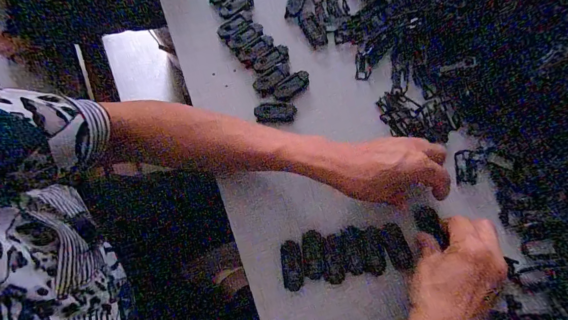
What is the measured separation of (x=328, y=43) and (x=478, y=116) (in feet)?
0.68

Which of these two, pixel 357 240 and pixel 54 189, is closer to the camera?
pixel 54 189

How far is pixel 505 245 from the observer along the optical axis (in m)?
0.33

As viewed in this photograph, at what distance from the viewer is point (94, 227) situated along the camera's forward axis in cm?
27.2

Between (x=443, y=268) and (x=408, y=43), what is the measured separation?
0.27 m

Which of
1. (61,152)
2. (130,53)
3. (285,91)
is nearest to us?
(61,152)

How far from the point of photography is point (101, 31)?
65.0cm

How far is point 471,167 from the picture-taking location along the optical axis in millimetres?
352

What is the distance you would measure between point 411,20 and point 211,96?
273 mm

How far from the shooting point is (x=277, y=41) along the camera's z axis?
0.38 m

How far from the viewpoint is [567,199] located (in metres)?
0.33

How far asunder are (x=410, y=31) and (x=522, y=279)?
31.5 centimetres

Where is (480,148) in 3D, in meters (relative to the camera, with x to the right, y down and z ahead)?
(0.236, -0.013, 0.353)

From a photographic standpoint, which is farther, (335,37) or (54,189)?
(335,37)

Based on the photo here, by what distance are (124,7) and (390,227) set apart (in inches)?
25.27

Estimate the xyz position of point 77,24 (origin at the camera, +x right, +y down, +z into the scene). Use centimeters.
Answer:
(-44.2, -28.9, 63.1)

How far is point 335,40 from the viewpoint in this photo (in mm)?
392

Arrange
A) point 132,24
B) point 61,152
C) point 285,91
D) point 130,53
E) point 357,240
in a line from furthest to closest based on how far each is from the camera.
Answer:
point 130,53
point 132,24
point 285,91
point 357,240
point 61,152

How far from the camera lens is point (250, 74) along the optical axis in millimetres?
375

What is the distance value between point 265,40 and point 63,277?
0.32 m

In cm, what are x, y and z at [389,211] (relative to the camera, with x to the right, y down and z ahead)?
(11.3, 5.5, 31.5)

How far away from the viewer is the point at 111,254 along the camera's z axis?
0.28 meters

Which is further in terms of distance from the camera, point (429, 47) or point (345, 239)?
point (429, 47)
